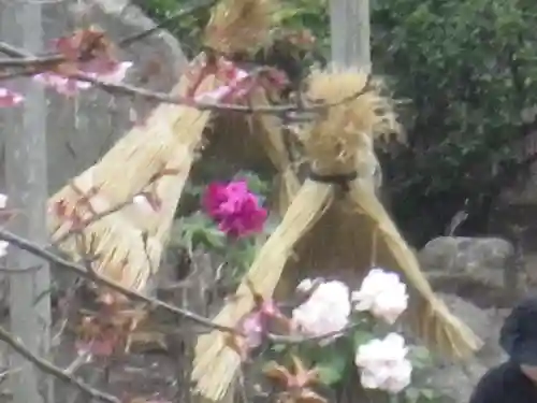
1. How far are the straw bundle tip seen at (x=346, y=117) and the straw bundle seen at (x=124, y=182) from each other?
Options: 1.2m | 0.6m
0.6m
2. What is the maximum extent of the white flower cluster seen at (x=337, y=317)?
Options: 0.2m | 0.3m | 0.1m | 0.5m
0.3m
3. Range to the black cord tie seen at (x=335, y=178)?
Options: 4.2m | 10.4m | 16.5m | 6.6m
4.2m
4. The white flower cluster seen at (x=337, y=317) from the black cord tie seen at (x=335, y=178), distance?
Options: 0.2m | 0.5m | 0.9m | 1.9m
0.9m
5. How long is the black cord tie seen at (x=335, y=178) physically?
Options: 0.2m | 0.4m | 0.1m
0.1m
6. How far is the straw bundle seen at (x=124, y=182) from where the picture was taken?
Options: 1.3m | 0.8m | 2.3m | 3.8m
3.8m
